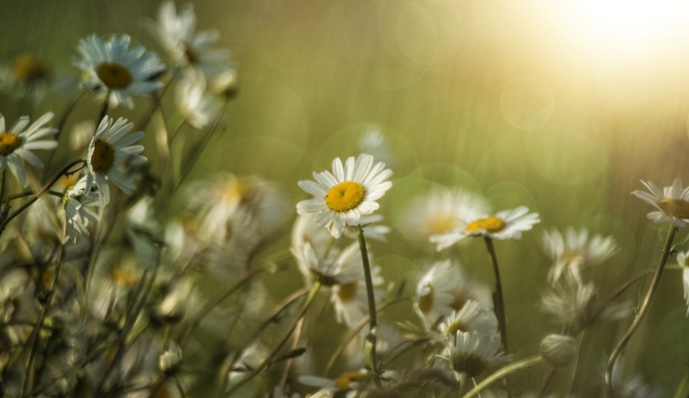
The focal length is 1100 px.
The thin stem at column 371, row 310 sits 42.7 cm from the camera.
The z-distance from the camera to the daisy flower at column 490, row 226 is 46.8 cm.
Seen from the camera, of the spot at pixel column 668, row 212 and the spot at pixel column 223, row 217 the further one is the spot at pixel column 223, row 217.
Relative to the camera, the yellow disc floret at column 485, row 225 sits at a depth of 46.9 cm.
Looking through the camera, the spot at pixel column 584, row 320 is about 44.8 cm away.
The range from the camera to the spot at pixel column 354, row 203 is 44.6 cm.
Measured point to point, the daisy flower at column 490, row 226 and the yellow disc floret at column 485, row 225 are 0.2 cm apart.
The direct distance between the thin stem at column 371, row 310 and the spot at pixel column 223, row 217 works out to 18.9 cm.
